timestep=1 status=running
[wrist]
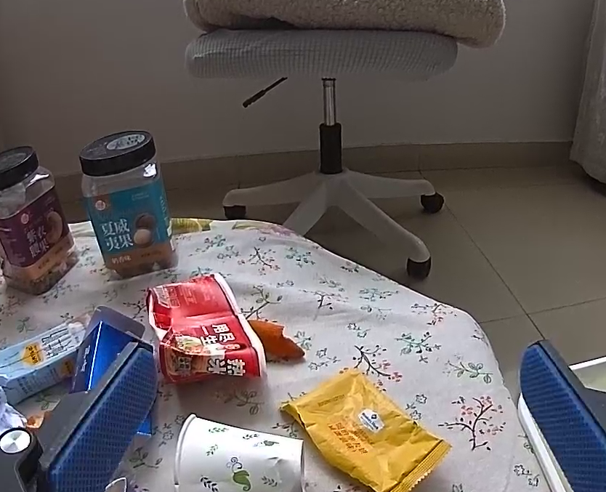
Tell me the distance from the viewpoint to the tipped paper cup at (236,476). 25.1 centimetres
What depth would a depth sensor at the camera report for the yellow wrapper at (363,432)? 31.8 centimetres
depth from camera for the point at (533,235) 105.5 centimetres
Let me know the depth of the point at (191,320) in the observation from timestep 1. 40.4 centimetres
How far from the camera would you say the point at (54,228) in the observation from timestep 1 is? 51.6 centimetres
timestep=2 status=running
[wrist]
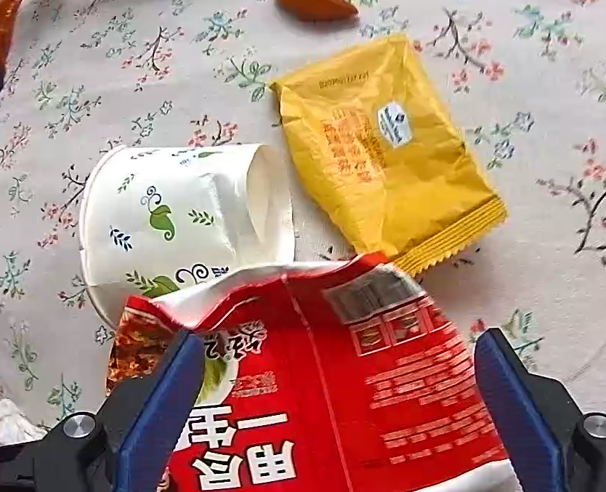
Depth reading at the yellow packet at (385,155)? 18.8 centimetres
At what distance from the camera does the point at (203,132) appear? 23.9 centimetres
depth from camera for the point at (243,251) 16.2 centimetres
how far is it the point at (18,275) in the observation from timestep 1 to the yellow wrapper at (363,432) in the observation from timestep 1 45.8 centimetres
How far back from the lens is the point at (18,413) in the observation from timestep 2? 20.7 centimetres
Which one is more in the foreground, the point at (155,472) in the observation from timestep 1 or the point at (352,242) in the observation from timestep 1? the point at (155,472) in the observation from timestep 1
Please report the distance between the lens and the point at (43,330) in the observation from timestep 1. 44.7 centimetres
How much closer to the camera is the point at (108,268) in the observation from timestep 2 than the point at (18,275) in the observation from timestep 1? 31.6 centimetres
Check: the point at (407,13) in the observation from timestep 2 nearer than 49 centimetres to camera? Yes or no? yes
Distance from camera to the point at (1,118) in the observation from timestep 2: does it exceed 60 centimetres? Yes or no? no
